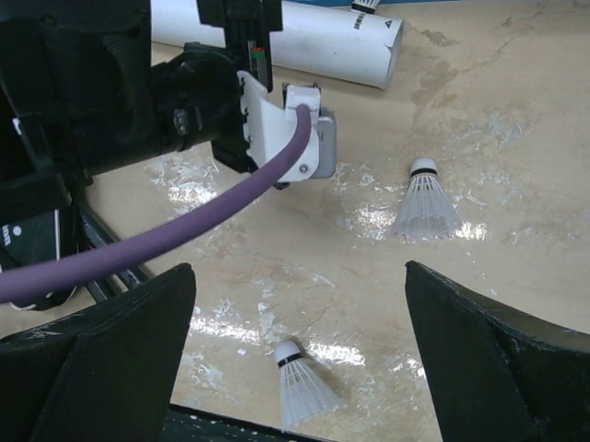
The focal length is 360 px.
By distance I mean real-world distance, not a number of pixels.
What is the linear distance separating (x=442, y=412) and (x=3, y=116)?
22.2 centimetres

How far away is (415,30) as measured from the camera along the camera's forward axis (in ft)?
1.319

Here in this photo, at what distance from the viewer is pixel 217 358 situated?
0.402 m

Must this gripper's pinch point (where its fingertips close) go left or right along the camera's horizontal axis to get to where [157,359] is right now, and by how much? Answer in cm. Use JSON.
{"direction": "left", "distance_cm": 4.3}

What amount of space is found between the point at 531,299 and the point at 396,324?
0.131 m

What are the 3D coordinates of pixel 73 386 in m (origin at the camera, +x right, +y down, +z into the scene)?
(-0.045, 0.031, 0.070)

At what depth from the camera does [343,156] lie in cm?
40.1

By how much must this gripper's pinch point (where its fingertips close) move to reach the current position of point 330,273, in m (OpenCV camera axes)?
(0.032, 0.033, 0.240)

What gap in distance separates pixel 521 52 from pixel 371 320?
0.324 meters

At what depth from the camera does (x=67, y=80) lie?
0.557 ft

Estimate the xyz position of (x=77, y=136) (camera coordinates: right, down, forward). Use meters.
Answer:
(-0.122, -0.049, 0.195)

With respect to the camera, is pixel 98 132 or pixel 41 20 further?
pixel 98 132

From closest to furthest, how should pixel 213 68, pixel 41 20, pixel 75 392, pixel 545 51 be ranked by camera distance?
pixel 75 392, pixel 41 20, pixel 213 68, pixel 545 51

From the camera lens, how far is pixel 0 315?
0.463 m

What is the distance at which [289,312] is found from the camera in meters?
0.393

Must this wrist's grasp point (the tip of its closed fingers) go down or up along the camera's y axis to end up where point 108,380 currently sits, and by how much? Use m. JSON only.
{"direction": "down", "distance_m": 0.018}

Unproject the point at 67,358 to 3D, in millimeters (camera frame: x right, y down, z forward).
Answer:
(-45, 25, 69)

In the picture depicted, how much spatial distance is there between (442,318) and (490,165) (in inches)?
12.45

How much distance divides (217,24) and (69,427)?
279mm

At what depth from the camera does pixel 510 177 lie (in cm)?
36.5

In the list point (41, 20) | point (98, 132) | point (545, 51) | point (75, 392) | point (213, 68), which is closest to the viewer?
point (75, 392)

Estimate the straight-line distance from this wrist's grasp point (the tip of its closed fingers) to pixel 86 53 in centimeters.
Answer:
13.5

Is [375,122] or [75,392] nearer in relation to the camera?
[75,392]

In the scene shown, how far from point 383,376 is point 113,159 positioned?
31.3cm

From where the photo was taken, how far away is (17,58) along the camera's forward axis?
0.152 m

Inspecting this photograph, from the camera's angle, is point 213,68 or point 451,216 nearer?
point 213,68

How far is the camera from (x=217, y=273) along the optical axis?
41.4 centimetres
